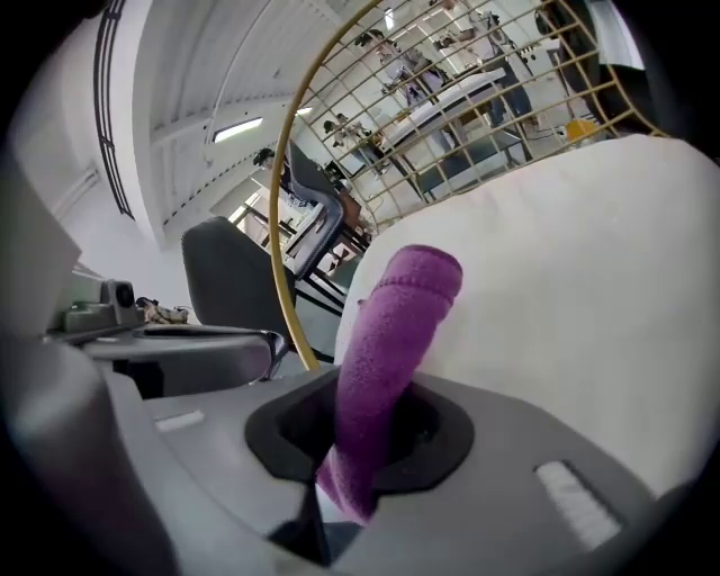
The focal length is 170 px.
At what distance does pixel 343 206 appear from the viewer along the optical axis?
0.66m

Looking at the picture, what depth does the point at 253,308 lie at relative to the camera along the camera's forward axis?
43.5cm

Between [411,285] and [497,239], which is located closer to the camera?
[411,285]

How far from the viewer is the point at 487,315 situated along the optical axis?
10.5 centimetres

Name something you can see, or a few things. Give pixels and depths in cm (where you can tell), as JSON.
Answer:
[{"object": "cloth", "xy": [395, 326], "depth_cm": 6.8}, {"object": "white seat", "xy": [584, 291]}]

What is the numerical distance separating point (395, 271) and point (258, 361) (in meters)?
0.09

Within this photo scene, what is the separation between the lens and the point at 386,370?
0.212 feet

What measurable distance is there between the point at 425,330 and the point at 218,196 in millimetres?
4743

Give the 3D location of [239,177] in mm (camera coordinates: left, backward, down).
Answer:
(3067, -3239, -2642)

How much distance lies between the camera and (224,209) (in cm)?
300.1

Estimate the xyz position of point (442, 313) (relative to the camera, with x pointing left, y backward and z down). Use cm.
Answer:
(-3.7, -7.5, 1.4)

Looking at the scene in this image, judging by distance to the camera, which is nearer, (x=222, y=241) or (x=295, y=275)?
(x=222, y=241)

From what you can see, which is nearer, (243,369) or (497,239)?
(243,369)

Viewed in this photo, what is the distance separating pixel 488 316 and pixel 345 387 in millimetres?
105

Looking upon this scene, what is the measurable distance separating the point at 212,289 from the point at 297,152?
1.826 ft

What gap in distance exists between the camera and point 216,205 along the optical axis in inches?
112.47

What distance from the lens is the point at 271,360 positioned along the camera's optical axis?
0.09 metres

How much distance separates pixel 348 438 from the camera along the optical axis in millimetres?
64
